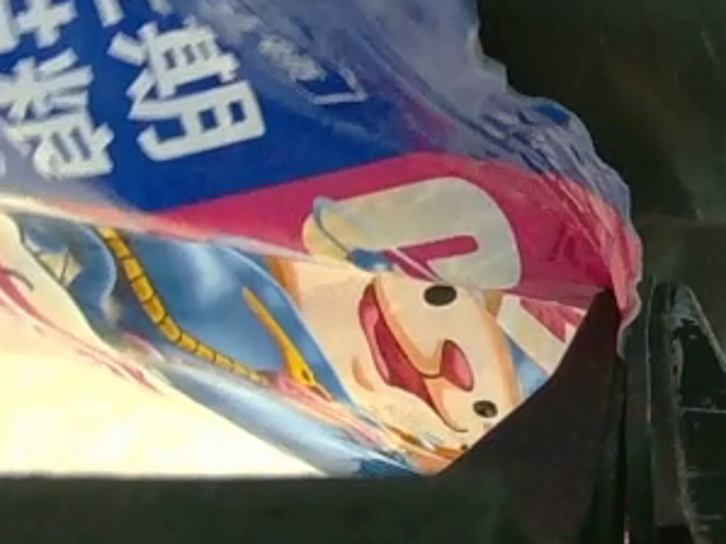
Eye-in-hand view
Question: For the log: distance between the point at (88, 372) and the point at (159, 496) in mm?
Answer: 415

Question: What's the range from the camera to the point at (712, 421) in mm?
Answer: 98

Question: If you measured straight from the point at (705, 431) to the point at (231, 503) with a ruler, what would you get in mm?
Answer: 65

Question: How far is the point at (81, 448) away from the point at (712, 421) in mm?
Answer: 377

Question: is the point at (88, 372) closer than 250 mm to the camera
Answer: nope

Question: So how far away from us is the point at (81, 448) in this picture in mm?
Answer: 446

